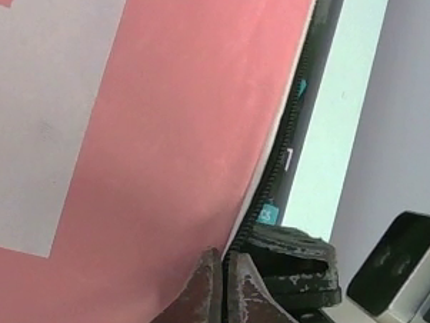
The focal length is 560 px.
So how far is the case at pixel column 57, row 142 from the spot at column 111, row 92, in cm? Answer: Around 2 centimetres.
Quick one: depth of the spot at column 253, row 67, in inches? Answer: Somewhere near 7 inches.
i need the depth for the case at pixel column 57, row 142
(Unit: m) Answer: Close to 0.15 metres.
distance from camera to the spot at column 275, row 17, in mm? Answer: Roughly 175 millimetres.
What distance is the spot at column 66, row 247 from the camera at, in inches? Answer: Maybe 6 inches.
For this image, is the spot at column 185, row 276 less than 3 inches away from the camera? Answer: No.
